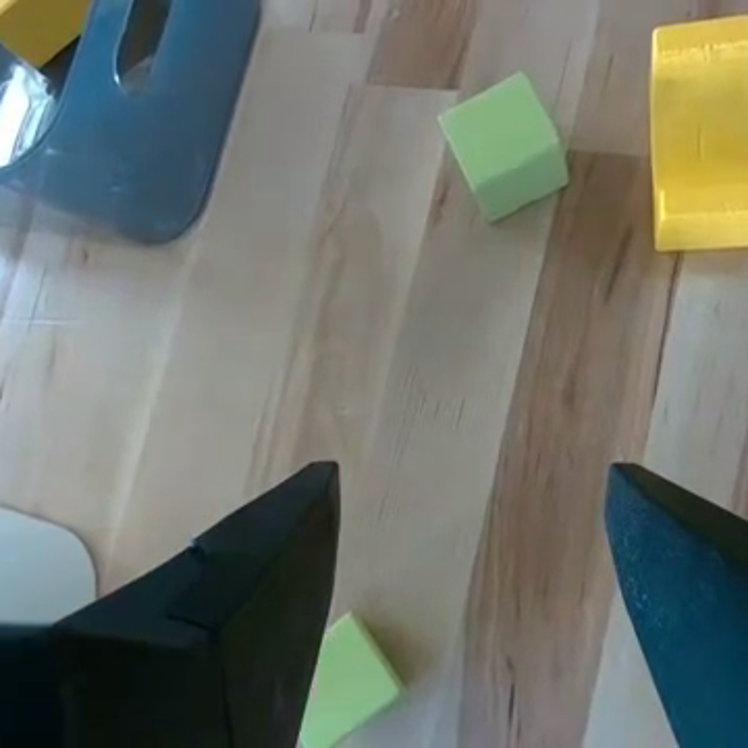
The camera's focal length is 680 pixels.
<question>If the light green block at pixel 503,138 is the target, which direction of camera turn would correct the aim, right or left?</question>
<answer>right</answer>
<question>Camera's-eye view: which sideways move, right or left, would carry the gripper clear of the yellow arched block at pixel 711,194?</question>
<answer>left</answer>
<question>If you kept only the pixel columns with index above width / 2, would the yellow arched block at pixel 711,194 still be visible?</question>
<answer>yes</answer>
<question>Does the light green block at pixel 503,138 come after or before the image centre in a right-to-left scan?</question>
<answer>before</answer>
